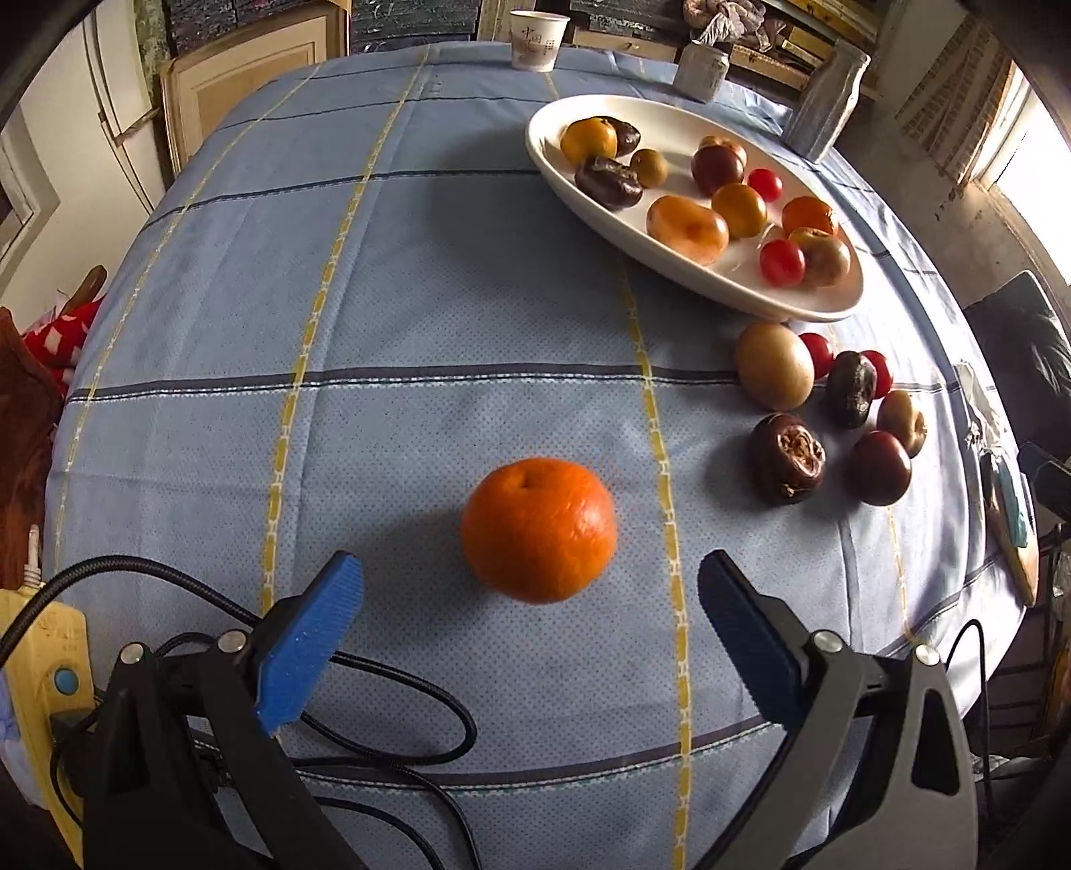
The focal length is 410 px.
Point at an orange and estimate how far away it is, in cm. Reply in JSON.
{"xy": [537, 520], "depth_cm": 10.6}
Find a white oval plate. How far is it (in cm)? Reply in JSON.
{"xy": [675, 131], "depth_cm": 26.8}
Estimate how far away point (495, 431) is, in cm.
16.2
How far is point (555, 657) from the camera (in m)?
0.131
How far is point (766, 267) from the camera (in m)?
0.201
